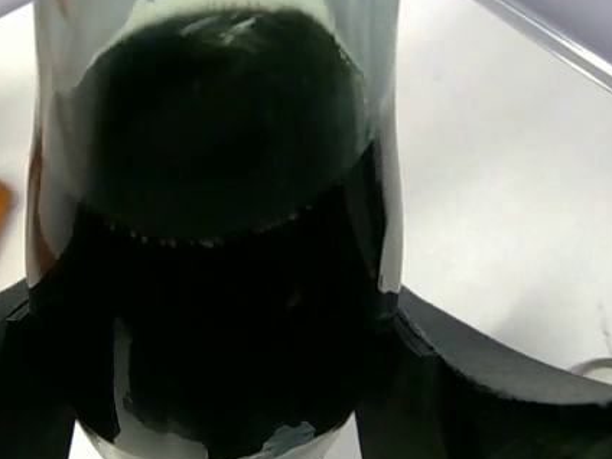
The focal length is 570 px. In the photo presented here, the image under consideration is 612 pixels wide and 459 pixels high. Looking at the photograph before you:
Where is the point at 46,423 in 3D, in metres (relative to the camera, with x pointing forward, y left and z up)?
(0.105, 0.049, -0.037)

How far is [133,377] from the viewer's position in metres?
0.09

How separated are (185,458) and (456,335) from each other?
49 millimetres

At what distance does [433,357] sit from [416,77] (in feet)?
1.78

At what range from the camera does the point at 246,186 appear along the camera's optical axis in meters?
0.07

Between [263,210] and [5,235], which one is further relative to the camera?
[5,235]

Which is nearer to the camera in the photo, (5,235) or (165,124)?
(165,124)

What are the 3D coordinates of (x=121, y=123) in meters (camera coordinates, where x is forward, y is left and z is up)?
(0.069, 0.023, 0.013)

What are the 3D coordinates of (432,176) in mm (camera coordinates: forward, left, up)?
(534, -115, 50)

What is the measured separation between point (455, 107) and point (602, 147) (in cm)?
14.4

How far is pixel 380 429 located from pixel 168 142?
0.233 ft

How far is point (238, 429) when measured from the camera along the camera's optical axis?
0.09 metres

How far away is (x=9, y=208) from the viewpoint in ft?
1.55

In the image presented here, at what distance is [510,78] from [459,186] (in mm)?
154

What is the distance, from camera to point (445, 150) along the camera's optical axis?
54.9cm

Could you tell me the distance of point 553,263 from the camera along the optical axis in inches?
19.96

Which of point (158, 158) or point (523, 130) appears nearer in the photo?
point (158, 158)

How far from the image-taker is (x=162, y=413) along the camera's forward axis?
0.09 m

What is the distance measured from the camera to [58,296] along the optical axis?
0.09 metres

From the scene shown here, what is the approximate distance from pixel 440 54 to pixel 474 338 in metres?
0.56

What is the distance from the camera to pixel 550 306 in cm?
48.9

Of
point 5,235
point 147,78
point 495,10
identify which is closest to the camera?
point 147,78

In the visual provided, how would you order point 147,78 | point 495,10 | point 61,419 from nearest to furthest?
point 147,78, point 61,419, point 495,10
